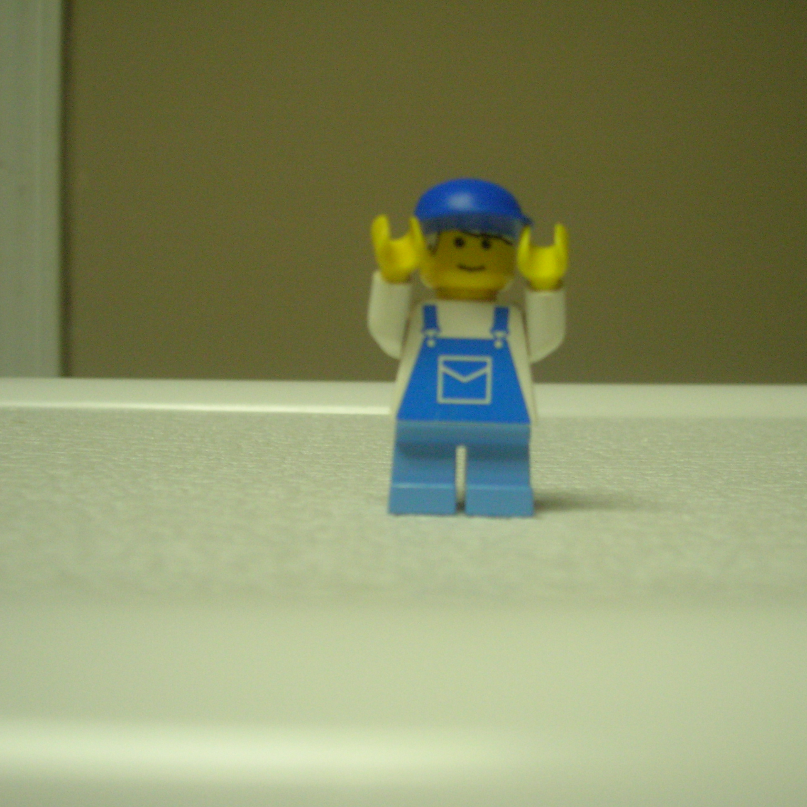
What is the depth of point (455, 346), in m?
0.120
